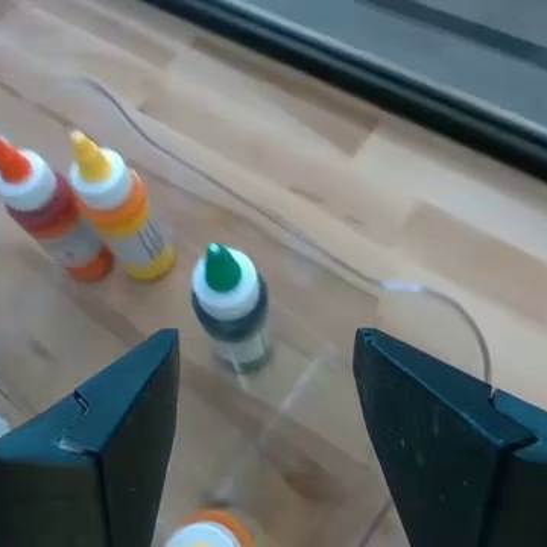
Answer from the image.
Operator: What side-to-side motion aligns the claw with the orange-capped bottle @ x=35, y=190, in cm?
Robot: left 10.7 centimetres
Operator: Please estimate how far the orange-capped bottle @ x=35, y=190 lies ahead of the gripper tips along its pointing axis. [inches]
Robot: 5.7 inches
